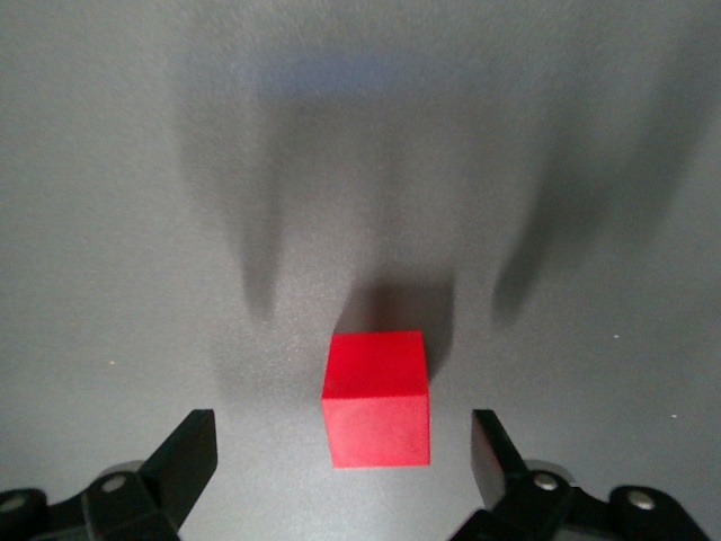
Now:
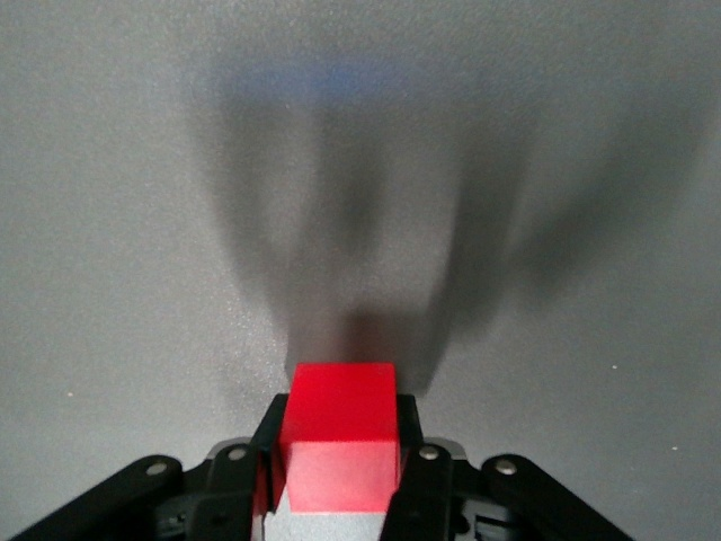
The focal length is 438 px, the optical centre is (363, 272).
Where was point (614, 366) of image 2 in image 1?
[616, 336]
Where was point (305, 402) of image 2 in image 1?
[331, 364]
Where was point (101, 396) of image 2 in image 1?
[140, 364]
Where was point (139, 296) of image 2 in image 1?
[178, 269]
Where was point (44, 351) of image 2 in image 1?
[90, 321]
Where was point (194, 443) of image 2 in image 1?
[224, 410]
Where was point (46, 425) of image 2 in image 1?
[89, 392]
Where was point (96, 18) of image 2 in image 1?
[149, 15]
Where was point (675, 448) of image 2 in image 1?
[674, 415]
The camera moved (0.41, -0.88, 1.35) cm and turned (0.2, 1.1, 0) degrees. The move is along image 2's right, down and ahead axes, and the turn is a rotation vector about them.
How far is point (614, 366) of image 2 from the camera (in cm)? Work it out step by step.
Same point in image 1: (616, 336)
Lens distortion: small
Corrected for the turn = (616, 336) rotated by (-0.2, -1.1, 0) degrees = (605, 337)
Disparity in y = 337 - 366 = -29 px
Pixels from centre = 337 - 272 = 65 px
Depth = (focal length · move down - pixels from centre · move ahead) / disparity = (438 · (-0.88) - 65 · 1.35) / (-29) = (-385.44 - 87.75) / (-29) = -473.19 / (-29) = 16.3 cm
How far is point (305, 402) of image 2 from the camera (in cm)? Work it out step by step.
Same point in image 1: (331, 364)
Lens distortion: small
Corrected for the turn = (331, 364) rotated by (-0.2, -1.1, 0) degrees = (323, 366)
Disparity in y = 366 - 402 = -36 px
Pixels from centre = 366 - 272 = 94 px
Depth = (focal length · move down - pixels from centre · move ahead) / disparity = (438 · (-0.88) - 94 · 1.35) / (-36) = (-385.44 - 126.9) / (-36) = -512.34 / (-36) = 14.2 cm
